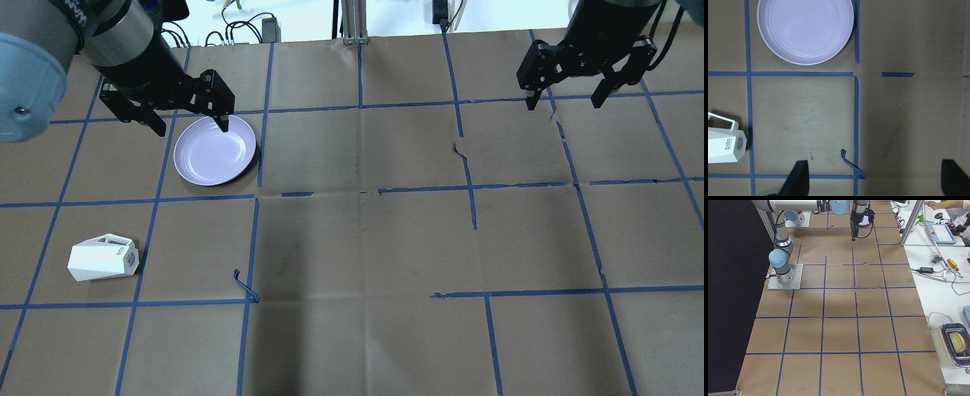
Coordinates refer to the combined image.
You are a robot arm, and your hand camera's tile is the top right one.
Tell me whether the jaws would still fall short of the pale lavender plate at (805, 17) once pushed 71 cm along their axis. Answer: nope
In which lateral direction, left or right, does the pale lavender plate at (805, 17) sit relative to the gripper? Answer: left
